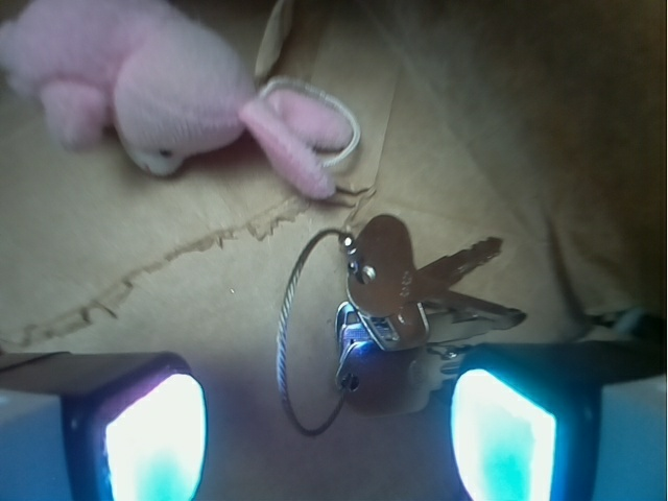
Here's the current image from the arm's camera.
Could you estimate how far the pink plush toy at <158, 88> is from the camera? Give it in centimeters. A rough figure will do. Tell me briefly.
The pink plush toy at <158, 88> lies at roughly 7 cm from the camera.
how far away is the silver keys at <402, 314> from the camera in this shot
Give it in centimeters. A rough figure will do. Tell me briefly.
In camera coordinates, the silver keys at <402, 314> has a depth of 10 cm.
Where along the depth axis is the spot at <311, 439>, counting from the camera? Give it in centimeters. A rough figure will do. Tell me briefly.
From the lens, the spot at <311, 439> is about 9 cm away.
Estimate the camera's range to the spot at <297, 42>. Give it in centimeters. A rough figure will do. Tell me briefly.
The spot at <297, 42> has a depth from the camera of 11 cm.
